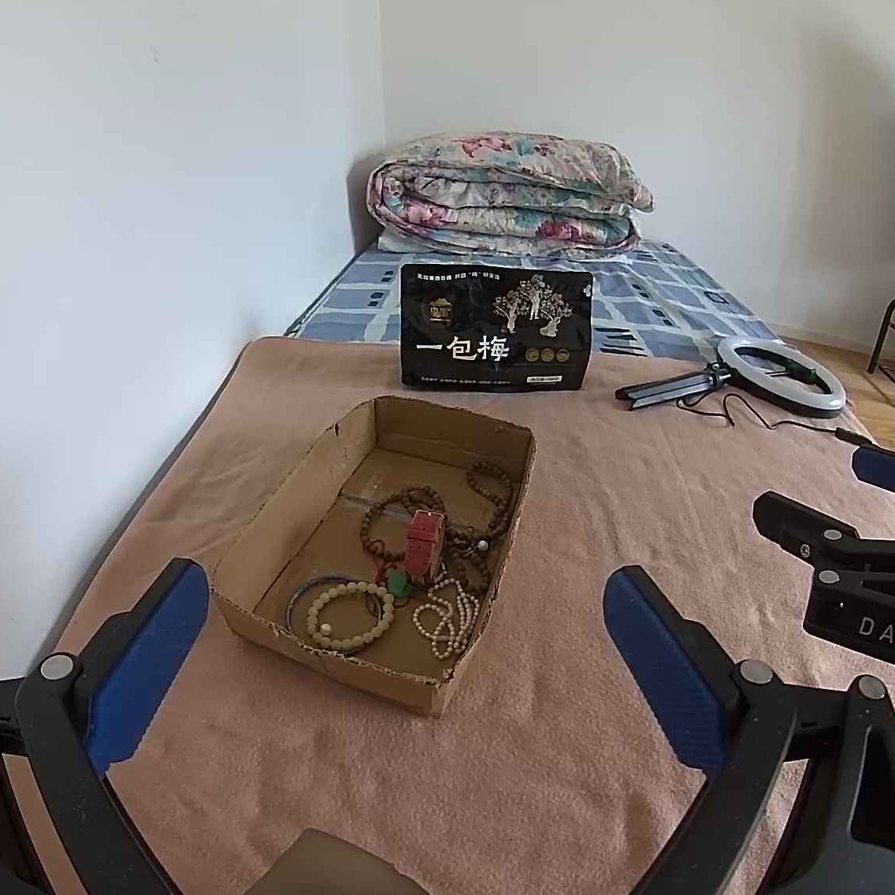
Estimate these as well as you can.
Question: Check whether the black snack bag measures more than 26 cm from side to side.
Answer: No

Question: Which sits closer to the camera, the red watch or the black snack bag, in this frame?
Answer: The red watch

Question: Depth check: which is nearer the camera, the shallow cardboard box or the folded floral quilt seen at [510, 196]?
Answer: The shallow cardboard box

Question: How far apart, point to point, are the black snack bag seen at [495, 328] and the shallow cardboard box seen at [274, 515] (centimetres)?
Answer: 34.5 cm

